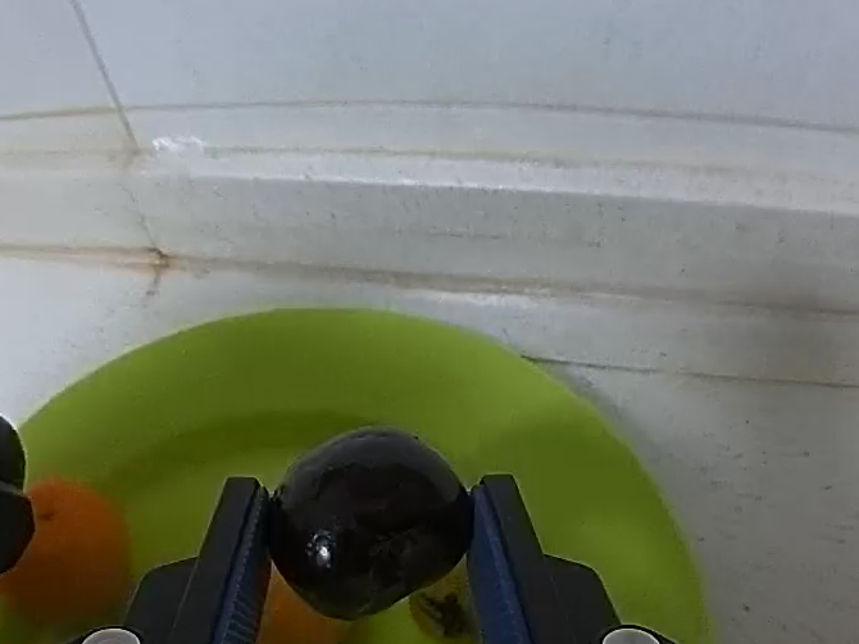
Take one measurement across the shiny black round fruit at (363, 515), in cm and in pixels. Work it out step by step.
Physical span ≈ 2.6 cm
Edges: (324, 444), (408, 595)
Span in the image = √((408 − 324)² + (595 − 444)²) = 173 px
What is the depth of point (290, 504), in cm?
11.3
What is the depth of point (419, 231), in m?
0.253
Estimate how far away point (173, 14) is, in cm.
23.3
